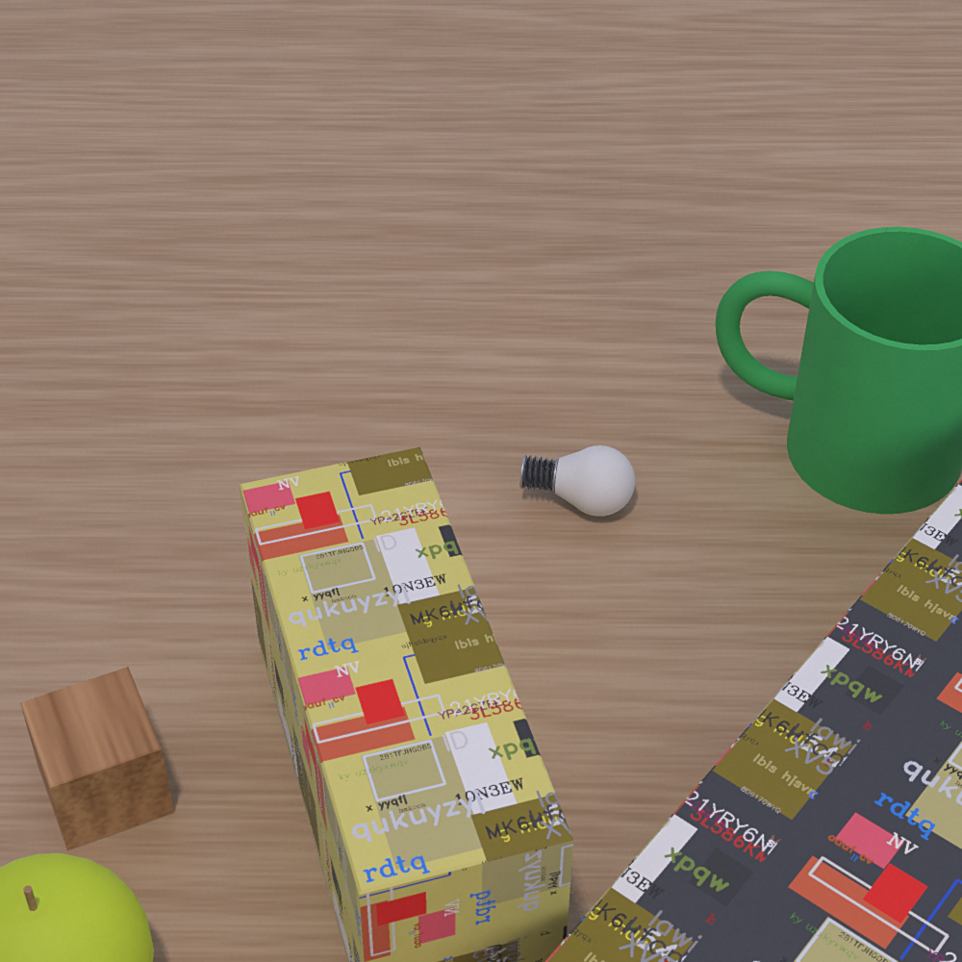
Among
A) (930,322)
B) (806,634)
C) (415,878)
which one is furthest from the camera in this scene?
(930,322)

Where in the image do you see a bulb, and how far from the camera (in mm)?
[584, 478], 735 mm

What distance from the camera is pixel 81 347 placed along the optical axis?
2.687 feet

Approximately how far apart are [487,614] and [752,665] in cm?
10.0

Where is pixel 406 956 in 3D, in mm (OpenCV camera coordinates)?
(-22, 141, 566)

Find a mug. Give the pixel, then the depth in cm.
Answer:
(864, 384), 71.0 cm

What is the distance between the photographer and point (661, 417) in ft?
2.596

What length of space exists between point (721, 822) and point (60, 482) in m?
0.316

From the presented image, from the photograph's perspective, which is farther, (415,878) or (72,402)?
(72,402)

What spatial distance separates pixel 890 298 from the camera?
0.763 m

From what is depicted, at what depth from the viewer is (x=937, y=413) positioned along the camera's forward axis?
71.6 cm

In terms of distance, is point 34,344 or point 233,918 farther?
point 34,344

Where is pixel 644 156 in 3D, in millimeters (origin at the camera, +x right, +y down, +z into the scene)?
(78, -156, 915)

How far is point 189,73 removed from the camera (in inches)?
37.82

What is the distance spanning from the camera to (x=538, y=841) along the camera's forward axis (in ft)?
1.791

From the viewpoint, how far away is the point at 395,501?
2.092ft

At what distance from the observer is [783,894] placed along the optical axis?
575 mm

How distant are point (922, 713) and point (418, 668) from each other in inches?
6.58

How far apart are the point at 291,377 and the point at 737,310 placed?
7.53 inches
